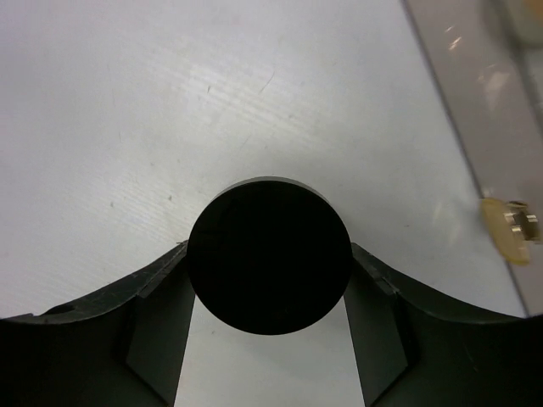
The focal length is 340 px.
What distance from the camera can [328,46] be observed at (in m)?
0.20

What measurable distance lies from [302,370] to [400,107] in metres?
0.19

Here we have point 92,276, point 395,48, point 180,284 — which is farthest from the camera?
point 92,276

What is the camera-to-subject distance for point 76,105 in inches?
8.31

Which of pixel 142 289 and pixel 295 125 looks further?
pixel 295 125

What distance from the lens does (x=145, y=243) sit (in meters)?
0.22

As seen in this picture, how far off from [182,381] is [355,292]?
175mm

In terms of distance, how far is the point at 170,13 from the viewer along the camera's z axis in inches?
7.98

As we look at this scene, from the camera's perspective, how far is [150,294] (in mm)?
89

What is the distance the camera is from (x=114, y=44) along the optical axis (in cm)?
20.6

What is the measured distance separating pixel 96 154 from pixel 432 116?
0.706 feet

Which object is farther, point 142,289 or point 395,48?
point 395,48

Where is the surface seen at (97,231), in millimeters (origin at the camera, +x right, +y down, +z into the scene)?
(-114, 20, 222)

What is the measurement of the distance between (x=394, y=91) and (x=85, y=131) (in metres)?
0.20

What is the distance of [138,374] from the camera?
8.2 centimetres

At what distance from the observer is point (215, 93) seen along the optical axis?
8.21 inches

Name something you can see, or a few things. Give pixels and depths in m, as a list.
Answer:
- round black jar [269, 255]: 0.132 m

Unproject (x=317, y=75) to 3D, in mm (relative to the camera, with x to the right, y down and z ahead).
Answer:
(30, -79, 206)
